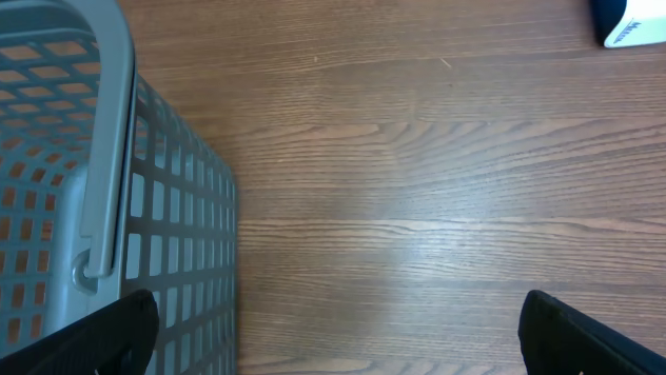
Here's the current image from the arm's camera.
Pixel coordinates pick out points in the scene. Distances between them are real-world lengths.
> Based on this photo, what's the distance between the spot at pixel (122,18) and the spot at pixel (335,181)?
Around 0.296 metres
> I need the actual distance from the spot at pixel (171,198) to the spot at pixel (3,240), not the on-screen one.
Around 0.274 metres
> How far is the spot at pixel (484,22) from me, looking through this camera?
Around 0.452 metres
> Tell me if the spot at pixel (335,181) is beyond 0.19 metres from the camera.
Yes
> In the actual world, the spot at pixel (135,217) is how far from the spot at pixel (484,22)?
Around 0.469 metres
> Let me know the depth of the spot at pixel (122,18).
Around 0.175 metres
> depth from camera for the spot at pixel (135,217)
Around 0.203 metres
